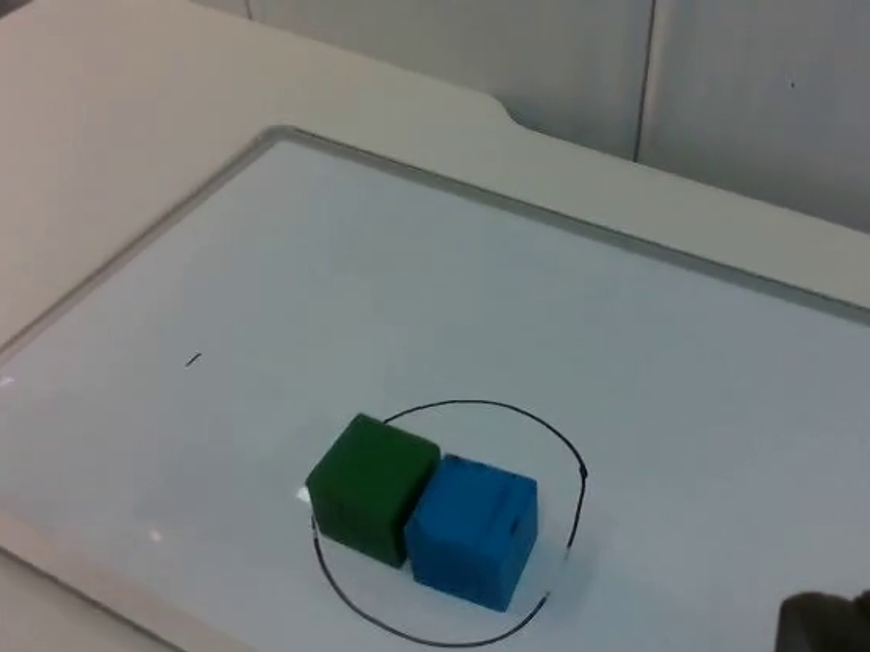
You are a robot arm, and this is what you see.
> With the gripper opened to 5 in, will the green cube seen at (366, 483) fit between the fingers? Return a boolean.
True
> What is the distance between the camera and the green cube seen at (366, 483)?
Roughly 18.4 in
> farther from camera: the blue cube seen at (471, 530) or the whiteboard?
The whiteboard
